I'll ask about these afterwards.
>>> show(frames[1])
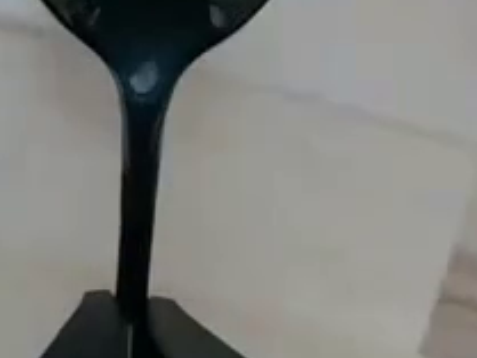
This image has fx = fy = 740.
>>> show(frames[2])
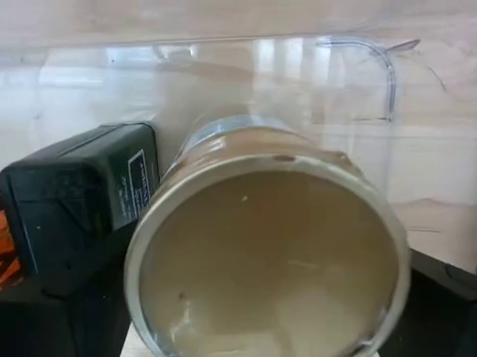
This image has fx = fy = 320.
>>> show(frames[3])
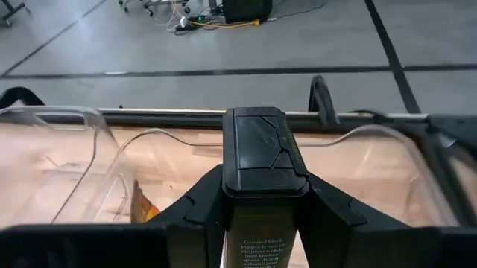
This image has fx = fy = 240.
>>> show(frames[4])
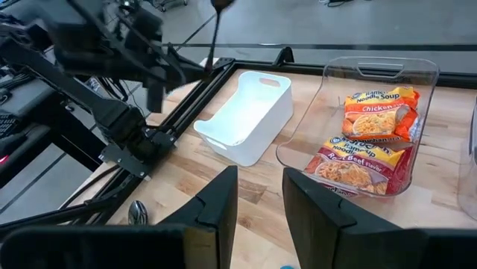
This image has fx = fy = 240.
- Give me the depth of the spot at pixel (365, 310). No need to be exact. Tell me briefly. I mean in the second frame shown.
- Depth: 7 cm.
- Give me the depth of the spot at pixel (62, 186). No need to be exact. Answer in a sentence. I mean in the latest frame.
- That's 214 cm.
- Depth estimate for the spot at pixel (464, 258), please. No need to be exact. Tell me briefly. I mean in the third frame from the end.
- Looks like 20 cm.
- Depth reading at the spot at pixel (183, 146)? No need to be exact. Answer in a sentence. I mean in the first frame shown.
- I'd say 15 cm.
